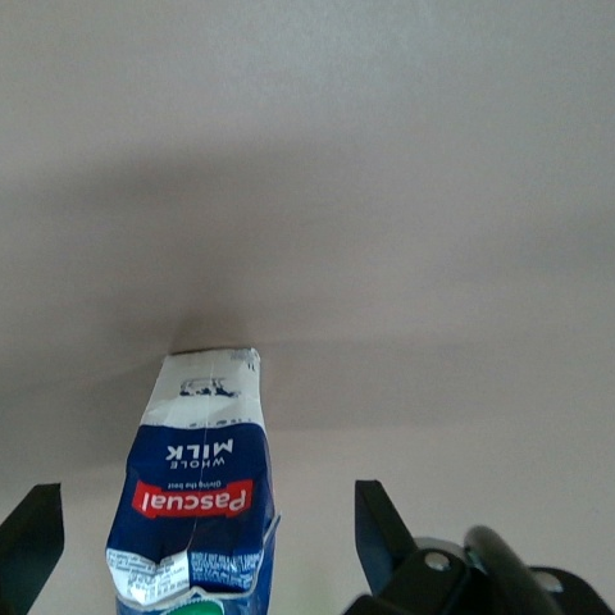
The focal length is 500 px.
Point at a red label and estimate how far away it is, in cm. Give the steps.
Location: (228, 500)
Opposite edges: (132, 499), (251, 498)
Size in pixels = √((251 − 132)² + (499 − 498)²) = 119 px
Actual size ≈ 5.5 cm
Distance from the camera = focal length × actual size / size in pixels = 500 × 5.5 / 119 = 23.1 cm
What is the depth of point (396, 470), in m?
0.42
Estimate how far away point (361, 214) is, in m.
0.34
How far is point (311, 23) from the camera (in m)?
0.29
